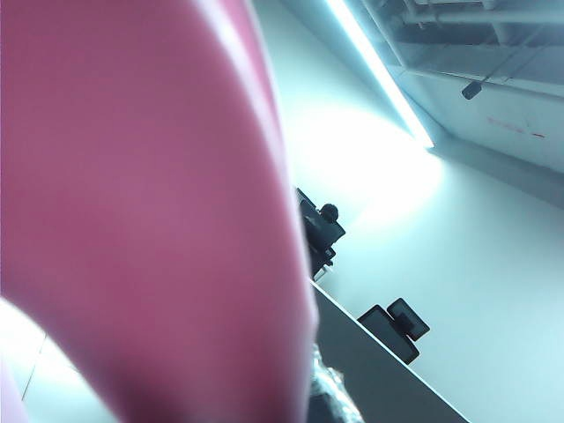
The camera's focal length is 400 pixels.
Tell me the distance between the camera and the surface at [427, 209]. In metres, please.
4.21 m

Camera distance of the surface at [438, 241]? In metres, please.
3.89 m

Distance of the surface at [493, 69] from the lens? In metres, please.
3.21 m

